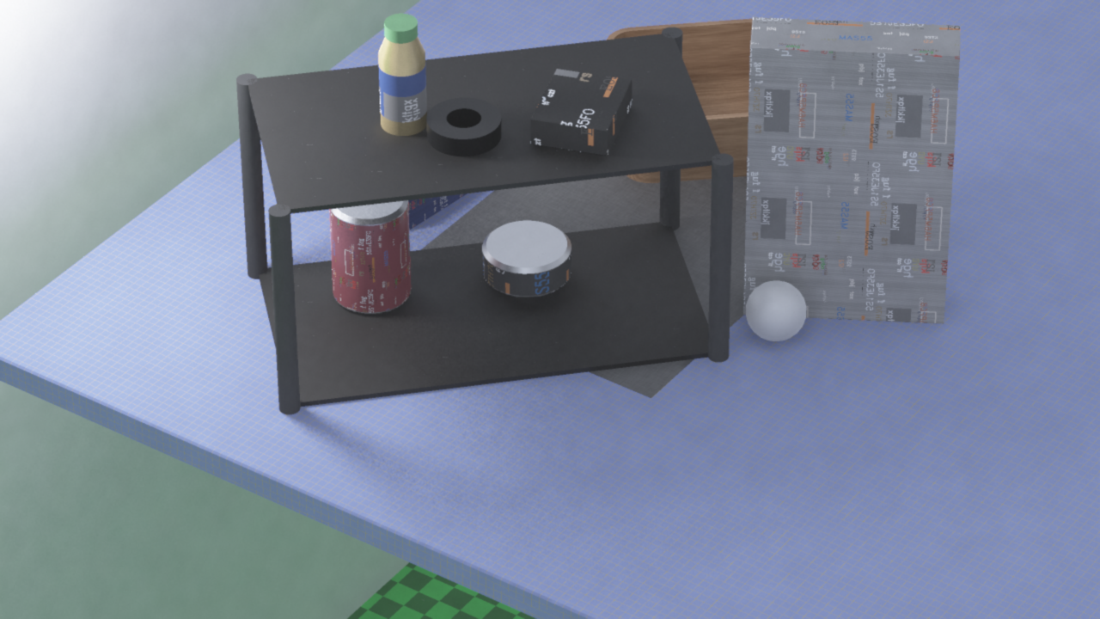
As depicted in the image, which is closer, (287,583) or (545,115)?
(545,115)

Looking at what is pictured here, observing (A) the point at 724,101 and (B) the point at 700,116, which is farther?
(A) the point at 724,101

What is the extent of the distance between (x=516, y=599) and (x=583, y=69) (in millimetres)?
538

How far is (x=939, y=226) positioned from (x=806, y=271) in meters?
0.135

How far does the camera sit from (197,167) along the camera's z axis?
4461mm

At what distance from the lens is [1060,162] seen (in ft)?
14.114

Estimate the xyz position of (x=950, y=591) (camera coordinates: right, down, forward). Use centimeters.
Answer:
(34.8, 24.5, 377.4)

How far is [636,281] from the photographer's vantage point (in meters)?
4.135

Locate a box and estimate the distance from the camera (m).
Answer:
[852,165], 3.988 m

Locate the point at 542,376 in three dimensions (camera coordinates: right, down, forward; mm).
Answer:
(-7, 62, 4023)

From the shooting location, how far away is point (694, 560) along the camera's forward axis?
12.502 ft

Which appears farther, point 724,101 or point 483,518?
point 724,101

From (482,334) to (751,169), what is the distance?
0.299 m

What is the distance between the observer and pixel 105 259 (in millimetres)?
4179

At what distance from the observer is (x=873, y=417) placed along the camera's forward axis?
397.3 centimetres

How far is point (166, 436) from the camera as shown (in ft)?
13.012

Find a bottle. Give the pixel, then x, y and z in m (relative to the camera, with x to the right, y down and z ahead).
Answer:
(402,77), at (-0.133, -0.209, 3.912)

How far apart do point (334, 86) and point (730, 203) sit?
387 mm

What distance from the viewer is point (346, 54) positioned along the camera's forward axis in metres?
4.632
